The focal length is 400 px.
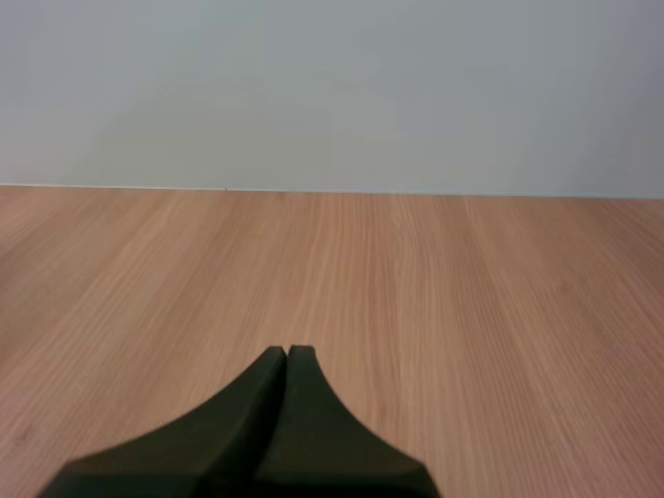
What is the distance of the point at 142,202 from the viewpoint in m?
0.474

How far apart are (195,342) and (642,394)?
0.302 m

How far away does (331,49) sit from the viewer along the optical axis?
15.50 inches

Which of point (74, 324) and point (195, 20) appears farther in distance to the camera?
point (195, 20)

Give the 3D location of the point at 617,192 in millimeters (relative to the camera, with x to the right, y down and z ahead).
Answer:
(329, -71, 462)

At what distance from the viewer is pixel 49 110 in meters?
0.455

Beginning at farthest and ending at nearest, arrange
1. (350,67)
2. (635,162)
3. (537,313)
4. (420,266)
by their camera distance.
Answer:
1. (635,162)
2. (350,67)
3. (420,266)
4. (537,313)

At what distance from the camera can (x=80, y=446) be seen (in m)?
0.232

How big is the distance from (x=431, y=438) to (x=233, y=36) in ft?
1.284

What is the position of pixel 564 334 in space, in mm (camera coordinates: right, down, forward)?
(170, 60, 294)

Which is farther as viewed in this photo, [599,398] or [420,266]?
[420,266]

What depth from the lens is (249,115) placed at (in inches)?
17.35

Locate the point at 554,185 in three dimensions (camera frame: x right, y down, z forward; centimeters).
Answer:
(25.5, -7.9, 46.2)

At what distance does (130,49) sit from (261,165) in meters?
0.176

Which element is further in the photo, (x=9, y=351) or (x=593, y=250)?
(x=593, y=250)

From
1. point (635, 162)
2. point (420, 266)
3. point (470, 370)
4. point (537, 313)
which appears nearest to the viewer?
point (470, 370)

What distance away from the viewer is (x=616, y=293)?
1.084ft

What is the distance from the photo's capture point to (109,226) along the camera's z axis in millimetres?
433

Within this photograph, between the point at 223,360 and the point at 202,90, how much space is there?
296 millimetres

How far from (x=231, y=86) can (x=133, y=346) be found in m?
0.280

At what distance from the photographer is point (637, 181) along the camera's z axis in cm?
45.2

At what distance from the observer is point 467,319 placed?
12.20 inches

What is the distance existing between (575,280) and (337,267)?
0.206 meters
